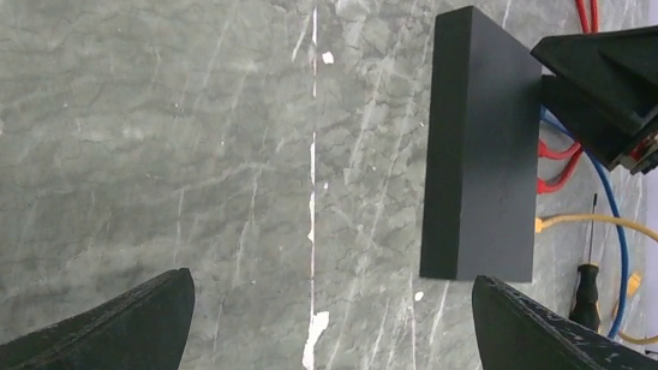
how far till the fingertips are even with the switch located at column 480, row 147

I'd say 14.6 cm.

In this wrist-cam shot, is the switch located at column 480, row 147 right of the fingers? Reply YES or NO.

YES

